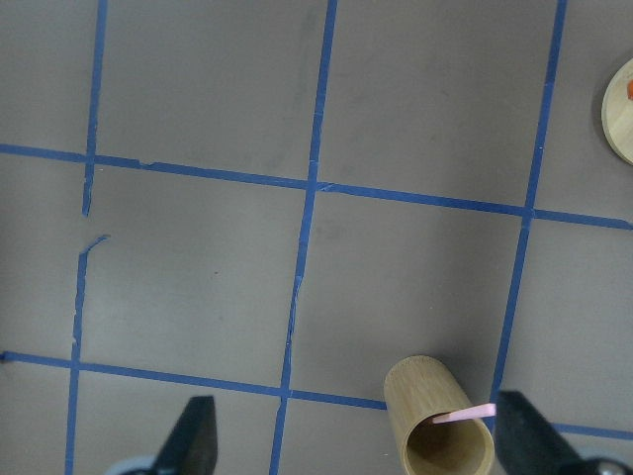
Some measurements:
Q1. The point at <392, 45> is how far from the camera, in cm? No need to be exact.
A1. The point at <392, 45> appears at a camera distance of 48 cm.

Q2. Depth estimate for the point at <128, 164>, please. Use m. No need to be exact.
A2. The range from the camera to the point at <128, 164> is 0.50 m.

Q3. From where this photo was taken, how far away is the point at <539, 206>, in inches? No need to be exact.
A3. The point at <539, 206> has a depth from the camera of 20 in.

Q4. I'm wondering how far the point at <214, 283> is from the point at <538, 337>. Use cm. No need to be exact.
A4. In the real scene, the point at <538, 337> and the point at <214, 283> are separated by 37 cm, point to point.

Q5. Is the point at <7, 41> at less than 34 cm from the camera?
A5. no

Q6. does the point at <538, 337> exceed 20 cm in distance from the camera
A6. yes

